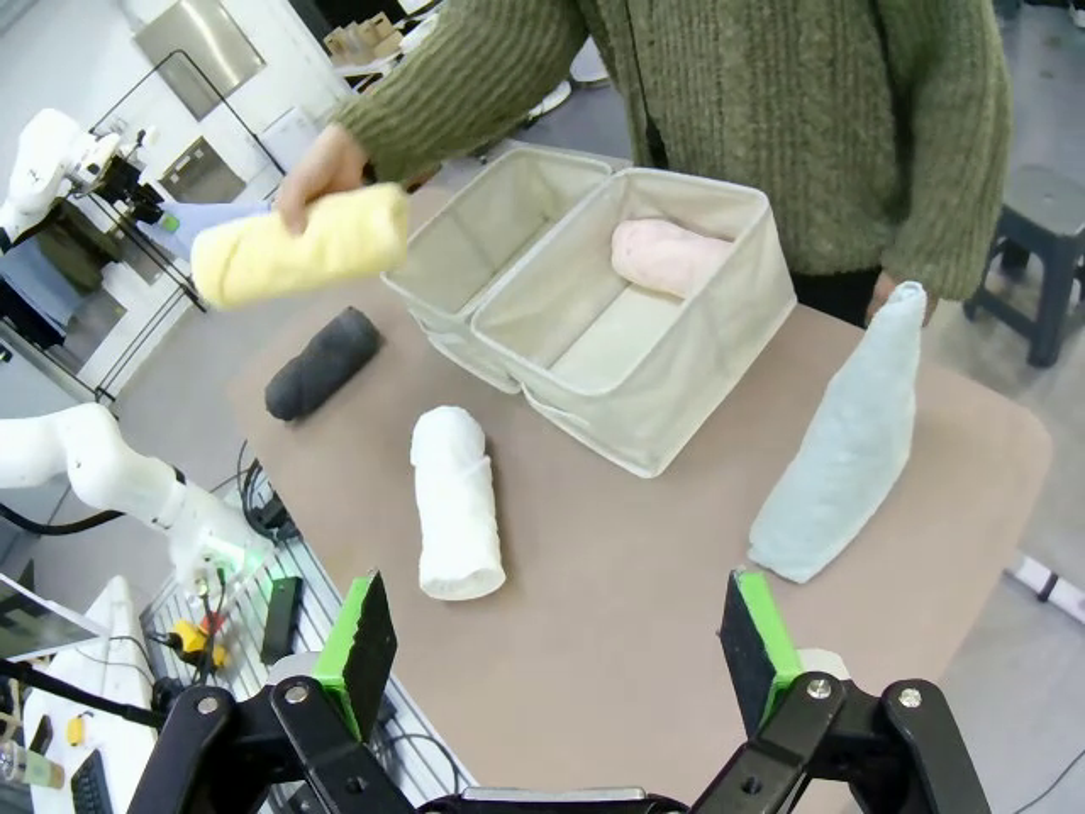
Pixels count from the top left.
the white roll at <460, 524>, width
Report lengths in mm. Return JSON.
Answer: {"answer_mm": 81}
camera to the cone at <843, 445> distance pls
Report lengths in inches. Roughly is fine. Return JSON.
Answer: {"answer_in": 17}
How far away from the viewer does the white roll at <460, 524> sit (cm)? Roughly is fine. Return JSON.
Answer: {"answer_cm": 59}
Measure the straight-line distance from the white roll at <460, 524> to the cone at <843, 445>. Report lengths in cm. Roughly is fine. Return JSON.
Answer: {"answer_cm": 36}
